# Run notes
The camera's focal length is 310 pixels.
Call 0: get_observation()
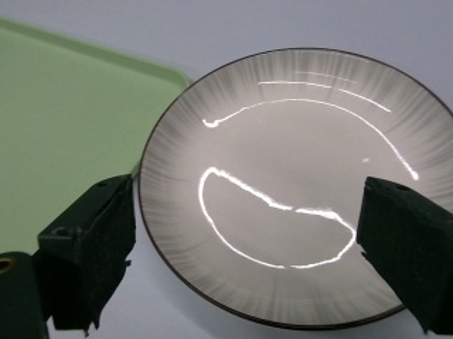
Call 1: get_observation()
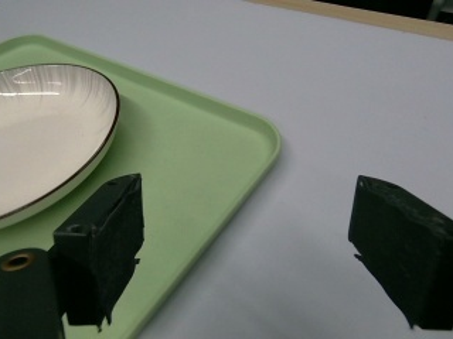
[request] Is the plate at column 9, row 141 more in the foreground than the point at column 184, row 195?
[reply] no
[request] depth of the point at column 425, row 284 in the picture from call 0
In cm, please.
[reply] Depth: 7.3 centimeters.
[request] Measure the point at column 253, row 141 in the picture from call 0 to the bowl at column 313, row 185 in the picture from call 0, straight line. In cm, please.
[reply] 5.1 centimeters or so.
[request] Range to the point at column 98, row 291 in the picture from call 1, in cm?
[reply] Its depth is about 6.6 centimeters.
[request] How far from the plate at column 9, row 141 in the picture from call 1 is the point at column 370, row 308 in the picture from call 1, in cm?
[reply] It comes to 29.5 centimeters.
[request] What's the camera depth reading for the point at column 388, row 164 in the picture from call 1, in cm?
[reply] I'd say 21.9 centimeters.
